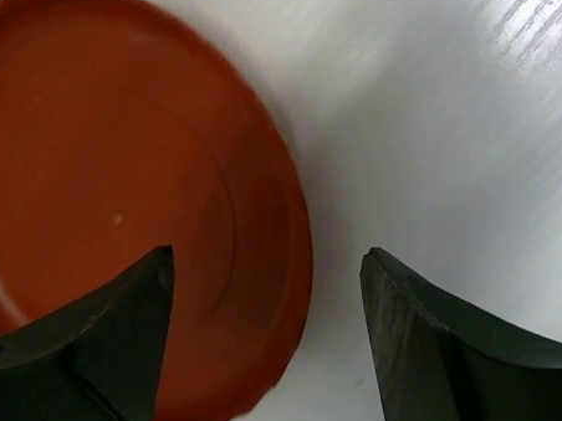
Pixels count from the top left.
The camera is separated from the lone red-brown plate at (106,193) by 192 millimetres.
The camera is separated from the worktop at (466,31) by 138 millimetres.
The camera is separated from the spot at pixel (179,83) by 168 millimetres.
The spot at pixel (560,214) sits 144 millimetres from the camera.
